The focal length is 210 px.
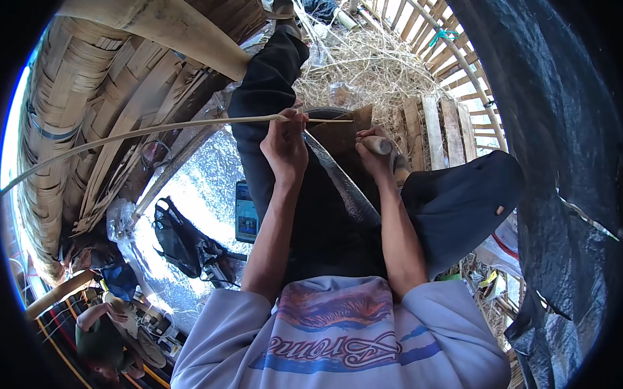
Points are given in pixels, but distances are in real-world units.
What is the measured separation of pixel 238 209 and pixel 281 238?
0.854ft

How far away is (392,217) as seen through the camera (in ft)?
1.256

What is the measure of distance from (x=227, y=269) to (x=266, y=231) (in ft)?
1.162

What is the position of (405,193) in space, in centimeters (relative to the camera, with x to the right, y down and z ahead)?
(27.9, -0.2, 56.6)

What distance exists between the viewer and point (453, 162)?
730mm

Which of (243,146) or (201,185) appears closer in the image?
(243,146)

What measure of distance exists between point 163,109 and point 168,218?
0.355 m

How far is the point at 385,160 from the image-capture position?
40.3cm

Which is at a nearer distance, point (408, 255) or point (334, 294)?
point (334, 294)

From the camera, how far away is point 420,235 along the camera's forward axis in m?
0.365

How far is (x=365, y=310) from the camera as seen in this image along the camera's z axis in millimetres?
259

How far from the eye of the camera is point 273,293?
1.127 ft

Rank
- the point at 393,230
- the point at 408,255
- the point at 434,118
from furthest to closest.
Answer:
the point at 434,118 → the point at 393,230 → the point at 408,255

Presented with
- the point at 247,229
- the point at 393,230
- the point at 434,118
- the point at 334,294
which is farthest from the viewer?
the point at 434,118

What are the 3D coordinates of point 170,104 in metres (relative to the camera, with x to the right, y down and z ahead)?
(-0.379, -0.238, 0.414)

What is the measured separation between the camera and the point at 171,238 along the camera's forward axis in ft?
1.881

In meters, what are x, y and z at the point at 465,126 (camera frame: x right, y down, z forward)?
(0.735, -0.324, 0.737)

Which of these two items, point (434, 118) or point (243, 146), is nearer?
point (243, 146)

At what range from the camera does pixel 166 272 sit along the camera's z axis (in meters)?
0.655

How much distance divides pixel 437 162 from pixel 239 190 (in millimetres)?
745

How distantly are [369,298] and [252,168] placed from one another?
307 mm

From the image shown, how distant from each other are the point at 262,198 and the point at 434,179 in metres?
0.411

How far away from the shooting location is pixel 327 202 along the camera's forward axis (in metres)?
0.459
